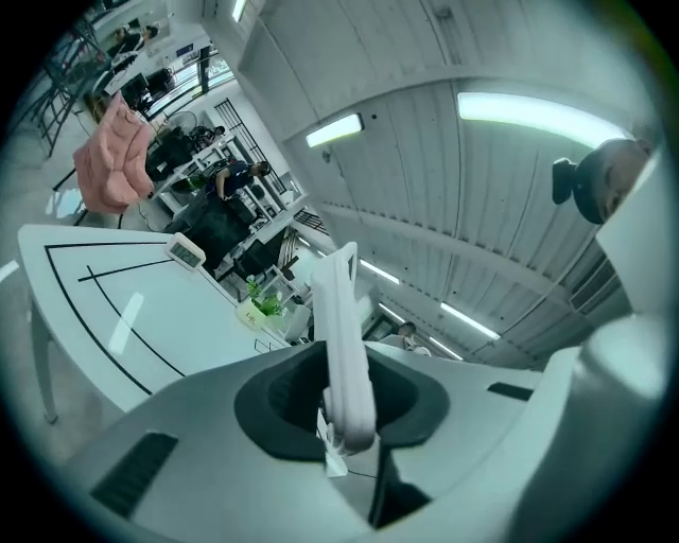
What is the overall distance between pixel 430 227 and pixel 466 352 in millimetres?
4406

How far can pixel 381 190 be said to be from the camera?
7.969 feet

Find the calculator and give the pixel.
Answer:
(186, 251)

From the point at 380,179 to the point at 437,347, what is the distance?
5.201 m

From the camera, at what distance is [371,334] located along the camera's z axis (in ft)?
16.442

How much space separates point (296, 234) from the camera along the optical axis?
5.096m

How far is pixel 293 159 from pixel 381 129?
234.6 centimetres

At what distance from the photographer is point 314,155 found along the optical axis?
282.8 cm

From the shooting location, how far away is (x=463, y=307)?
291.0cm

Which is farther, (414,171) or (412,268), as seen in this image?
(412,268)

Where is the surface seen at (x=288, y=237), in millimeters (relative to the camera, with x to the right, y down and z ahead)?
(-1614, -998, 5074)

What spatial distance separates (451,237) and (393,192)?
1.109 metres

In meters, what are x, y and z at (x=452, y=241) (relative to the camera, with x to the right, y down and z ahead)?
(1.656, -0.377, 2.004)

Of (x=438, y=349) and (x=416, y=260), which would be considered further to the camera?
(x=438, y=349)

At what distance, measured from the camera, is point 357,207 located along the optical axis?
3317 millimetres

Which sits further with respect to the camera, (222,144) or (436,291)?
(436,291)

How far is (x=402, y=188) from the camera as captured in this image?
208.7cm

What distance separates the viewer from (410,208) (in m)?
2.275
